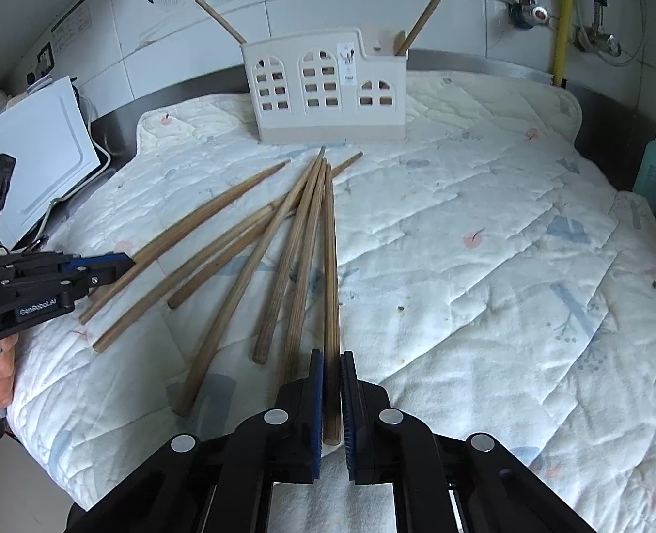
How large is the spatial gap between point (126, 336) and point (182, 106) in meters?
0.452

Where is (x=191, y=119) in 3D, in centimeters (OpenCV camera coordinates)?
(-24.1, -26.5, 44.6)

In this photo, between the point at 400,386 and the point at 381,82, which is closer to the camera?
the point at 400,386

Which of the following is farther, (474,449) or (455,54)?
(455,54)

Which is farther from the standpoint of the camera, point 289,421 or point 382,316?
point 382,316

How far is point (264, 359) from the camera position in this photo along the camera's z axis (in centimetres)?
13.6

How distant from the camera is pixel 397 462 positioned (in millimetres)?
64

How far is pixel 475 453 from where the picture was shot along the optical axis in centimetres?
6.0

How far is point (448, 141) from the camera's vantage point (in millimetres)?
326

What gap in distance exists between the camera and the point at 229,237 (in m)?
0.212

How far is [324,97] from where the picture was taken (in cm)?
30.4

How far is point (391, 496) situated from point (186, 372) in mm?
114

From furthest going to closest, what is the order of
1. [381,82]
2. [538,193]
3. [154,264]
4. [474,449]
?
[381,82], [538,193], [154,264], [474,449]

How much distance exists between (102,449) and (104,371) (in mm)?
51

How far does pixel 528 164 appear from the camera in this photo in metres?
0.275

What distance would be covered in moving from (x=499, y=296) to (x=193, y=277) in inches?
7.47

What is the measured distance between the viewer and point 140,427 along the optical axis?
11.1 centimetres

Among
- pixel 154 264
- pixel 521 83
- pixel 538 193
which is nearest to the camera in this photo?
pixel 154 264

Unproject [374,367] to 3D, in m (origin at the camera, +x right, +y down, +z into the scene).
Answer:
(0.021, 0.045, 0.128)

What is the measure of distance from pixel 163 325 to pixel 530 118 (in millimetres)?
514

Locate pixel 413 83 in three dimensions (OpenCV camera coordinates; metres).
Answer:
(0.121, -0.263, 0.355)

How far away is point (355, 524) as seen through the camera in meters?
0.077

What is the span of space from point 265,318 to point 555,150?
0.440 metres
